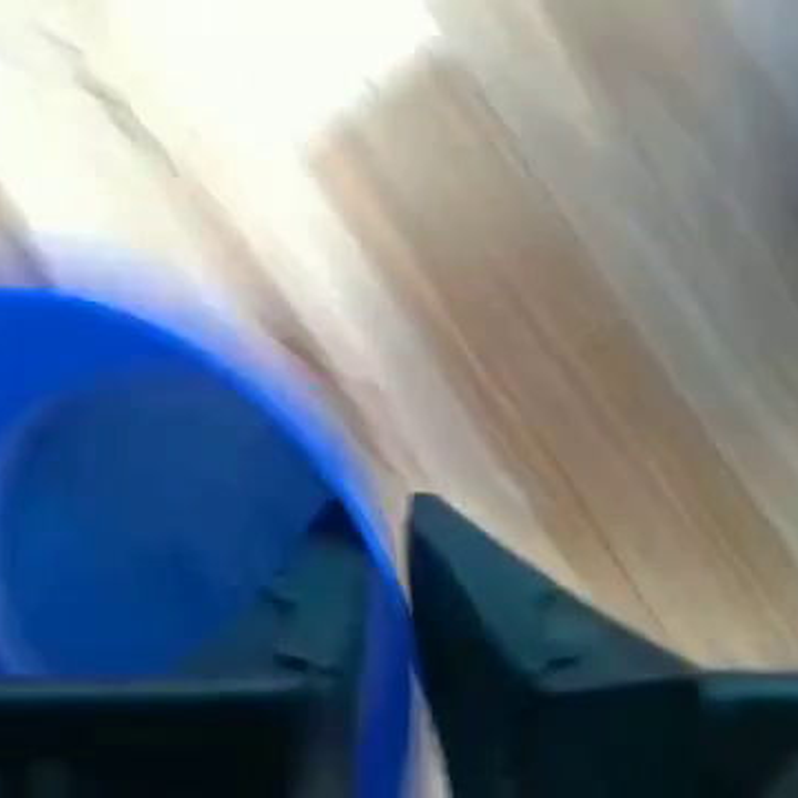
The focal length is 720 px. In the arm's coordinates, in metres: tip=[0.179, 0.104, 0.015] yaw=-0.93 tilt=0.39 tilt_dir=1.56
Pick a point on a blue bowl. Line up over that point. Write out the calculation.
Blue bowl: pixel (45, 473)
Spot straight below the gripper: (423, 484)
Offset right in the picture ≈ -0.065 m
Offset up in the picture ≈ 0.002 m
Picture right, in the arm's axes = (cos(yaw), sin(yaw)) = (cos(-0.93), sin(-0.93)) = (0.598, -0.802)
Picture up, in the arm's axes = (-sin(yaw), cos(yaw)) = (0.802, 0.598)
Move = offset right * picture right + offset up * picture up = -0.065 * (0.598, -0.802) + 0.002 * (0.802, 0.598) = (-0.037, 0.053) m
Goal = tip + move = (0.179, 0.104) + (-0.037, 0.053) = (0.142, 0.157) m
Length of the move = sqrt((-0.037)^2 + 0.053^2) = 0.065 m
Already lined up (within 0.02 m)? 0.065 >= 0.02, so no
